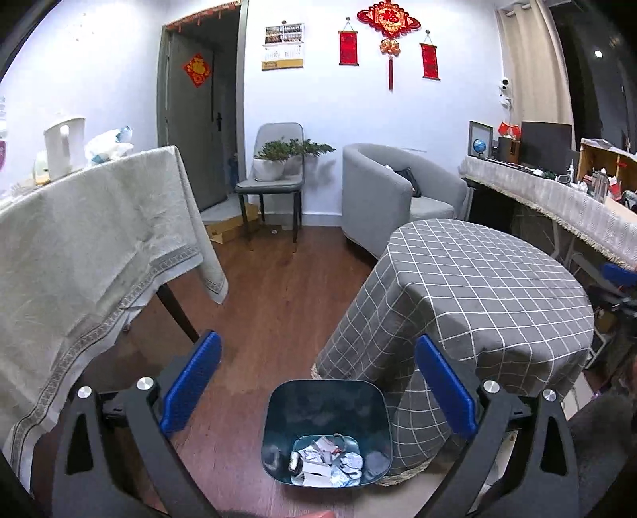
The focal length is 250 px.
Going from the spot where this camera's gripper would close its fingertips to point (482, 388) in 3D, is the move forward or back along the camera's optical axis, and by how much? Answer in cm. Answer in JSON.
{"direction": "back", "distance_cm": 6.6}

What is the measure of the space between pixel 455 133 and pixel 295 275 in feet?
5.346

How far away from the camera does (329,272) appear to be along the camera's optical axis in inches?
53.51

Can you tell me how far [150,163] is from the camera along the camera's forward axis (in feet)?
1.220

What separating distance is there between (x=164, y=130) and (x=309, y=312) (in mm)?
2096

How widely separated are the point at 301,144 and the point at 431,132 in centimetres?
99.7

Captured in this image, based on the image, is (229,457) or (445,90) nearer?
(229,457)

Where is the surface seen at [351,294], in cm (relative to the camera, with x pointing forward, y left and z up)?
(117.9, -16.9, -14.7)

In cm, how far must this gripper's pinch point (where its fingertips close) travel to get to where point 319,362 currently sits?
51.1

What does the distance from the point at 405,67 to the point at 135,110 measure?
84.46 inches

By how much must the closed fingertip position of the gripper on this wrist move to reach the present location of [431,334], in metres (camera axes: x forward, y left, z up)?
(0.165, -0.156, -0.060)

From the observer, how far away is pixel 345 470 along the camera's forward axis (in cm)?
44.7

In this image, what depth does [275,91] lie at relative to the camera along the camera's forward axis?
1.477 m

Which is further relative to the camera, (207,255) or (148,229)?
(207,255)

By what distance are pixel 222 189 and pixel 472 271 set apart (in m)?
2.826

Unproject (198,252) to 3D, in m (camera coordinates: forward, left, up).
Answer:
(0.535, 0.280, 0.027)

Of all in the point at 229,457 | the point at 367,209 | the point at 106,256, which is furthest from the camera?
the point at 367,209

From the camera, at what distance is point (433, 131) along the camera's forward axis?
1.518 m

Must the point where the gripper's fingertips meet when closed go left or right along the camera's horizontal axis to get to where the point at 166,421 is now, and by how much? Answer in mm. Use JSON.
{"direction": "left", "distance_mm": 47}

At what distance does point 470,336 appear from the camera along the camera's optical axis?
245 millimetres

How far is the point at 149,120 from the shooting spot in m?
1.488

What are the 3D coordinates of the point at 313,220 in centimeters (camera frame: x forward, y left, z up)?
(195.1, 2.2, 35.6)

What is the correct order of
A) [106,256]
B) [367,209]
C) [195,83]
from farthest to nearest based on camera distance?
[195,83], [367,209], [106,256]

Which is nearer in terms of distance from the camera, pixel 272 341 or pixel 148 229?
pixel 148 229

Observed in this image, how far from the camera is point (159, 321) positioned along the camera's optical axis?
37.84 inches

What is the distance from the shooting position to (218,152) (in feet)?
7.976

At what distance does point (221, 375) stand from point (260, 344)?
0.653 ft
